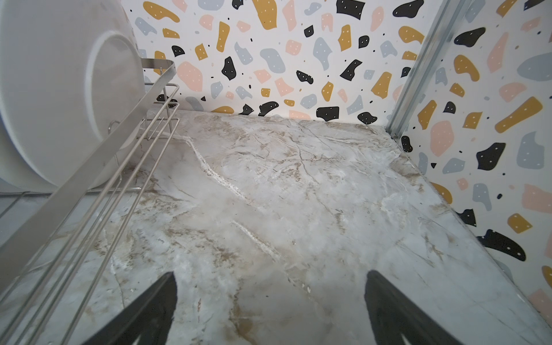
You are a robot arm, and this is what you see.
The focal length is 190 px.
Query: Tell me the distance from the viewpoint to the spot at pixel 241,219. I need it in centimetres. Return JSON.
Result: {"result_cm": 23.3}
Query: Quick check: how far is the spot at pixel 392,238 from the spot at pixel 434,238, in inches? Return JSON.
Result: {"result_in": 2.2}
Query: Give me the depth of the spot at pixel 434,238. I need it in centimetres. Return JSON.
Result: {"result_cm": 23.4}
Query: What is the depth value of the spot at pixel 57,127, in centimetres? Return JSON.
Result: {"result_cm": 14.9}
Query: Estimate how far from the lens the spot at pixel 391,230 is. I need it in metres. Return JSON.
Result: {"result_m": 0.238}
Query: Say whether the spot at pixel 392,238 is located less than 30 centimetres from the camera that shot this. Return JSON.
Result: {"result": true}
